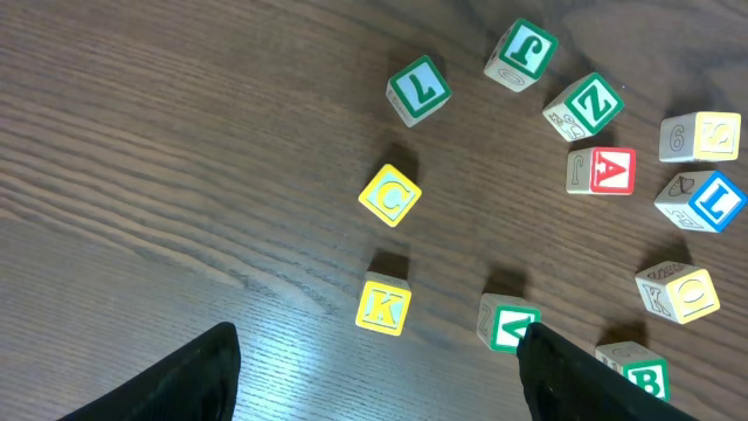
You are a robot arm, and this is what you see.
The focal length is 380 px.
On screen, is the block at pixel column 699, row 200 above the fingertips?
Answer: yes
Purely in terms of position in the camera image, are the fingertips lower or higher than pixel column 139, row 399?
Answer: higher
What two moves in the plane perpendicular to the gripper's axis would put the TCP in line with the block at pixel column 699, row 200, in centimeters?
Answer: right 21.1 cm and down 3.0 cm
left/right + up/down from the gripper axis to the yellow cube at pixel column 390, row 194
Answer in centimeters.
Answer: right 0.9 cm and down 2.4 cm
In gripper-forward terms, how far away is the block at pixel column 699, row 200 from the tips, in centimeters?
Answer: about 15.4 cm
